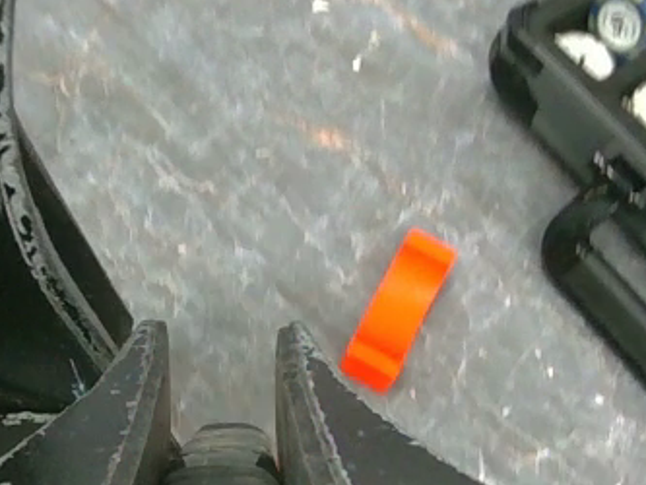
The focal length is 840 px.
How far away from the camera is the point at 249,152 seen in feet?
1.493

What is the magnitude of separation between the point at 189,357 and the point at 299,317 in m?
0.059

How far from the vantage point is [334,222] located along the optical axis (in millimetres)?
445

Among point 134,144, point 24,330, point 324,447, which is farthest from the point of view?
point 134,144

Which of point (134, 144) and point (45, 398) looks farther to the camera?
point (134, 144)

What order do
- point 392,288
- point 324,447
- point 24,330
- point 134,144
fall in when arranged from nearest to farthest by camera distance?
point 324,447, point 24,330, point 392,288, point 134,144

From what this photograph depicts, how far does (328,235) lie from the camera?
440mm

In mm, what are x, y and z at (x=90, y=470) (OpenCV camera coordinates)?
(-23, 23, 81)

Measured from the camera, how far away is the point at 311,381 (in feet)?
0.366

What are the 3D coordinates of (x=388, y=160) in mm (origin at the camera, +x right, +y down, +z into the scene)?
(35, -45, 468)

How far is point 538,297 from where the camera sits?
44.4 cm

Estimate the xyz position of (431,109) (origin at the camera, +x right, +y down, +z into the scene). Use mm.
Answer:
(61, -76, 489)

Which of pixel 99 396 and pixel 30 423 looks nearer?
pixel 99 396

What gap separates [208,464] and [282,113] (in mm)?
375

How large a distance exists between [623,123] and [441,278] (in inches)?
4.63

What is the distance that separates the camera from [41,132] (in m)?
0.440

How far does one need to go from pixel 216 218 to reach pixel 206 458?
327mm

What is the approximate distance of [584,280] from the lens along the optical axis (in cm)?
43.1

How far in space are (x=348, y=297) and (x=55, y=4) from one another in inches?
9.62

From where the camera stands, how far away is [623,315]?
1.388 feet

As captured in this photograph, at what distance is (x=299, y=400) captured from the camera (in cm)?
10.8

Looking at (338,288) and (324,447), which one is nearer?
(324,447)

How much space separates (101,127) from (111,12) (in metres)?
0.081
